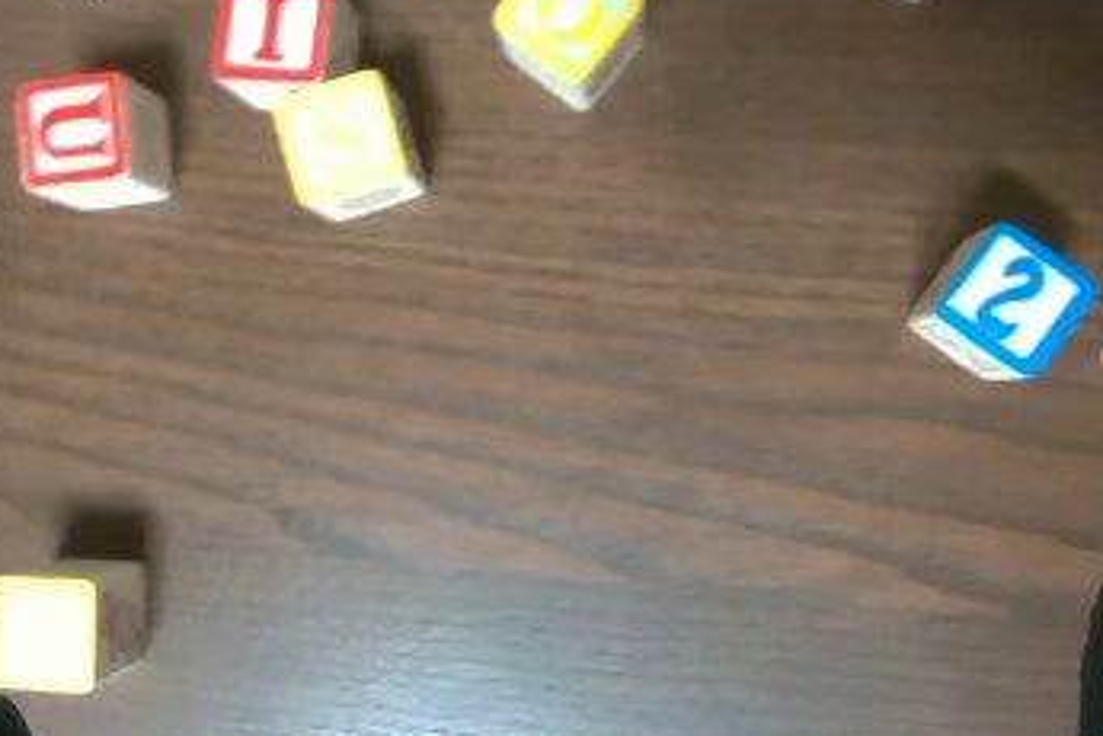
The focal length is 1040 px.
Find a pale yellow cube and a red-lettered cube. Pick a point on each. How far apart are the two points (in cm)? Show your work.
Pale yellow cube: pixel (68, 609), depth ≈ 27.9 cm
Red-lettered cube: pixel (87, 120), depth ≈ 28.2 cm
Offset in the image plane ≈ 13.3 cm
Depth offset = 28.2 - 27.9 = 0.3 cm
Total distance = √(offset in the image plane² + depth offset²) = √(13.3² + 0.3²) = 13.3 cm
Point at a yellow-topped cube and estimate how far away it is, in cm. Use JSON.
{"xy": [573, 11], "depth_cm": 26.9}
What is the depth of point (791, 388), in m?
0.291
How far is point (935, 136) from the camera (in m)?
0.289
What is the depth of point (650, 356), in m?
0.295
